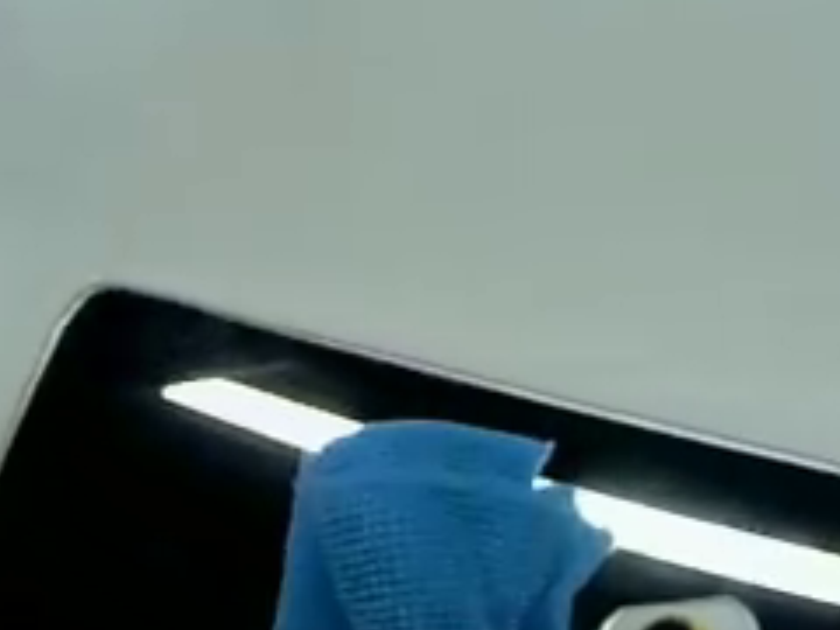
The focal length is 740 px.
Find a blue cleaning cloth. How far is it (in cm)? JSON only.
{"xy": [439, 568], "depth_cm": 10.5}
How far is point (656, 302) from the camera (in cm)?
14.9
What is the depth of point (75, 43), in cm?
27.7
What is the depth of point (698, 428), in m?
0.136
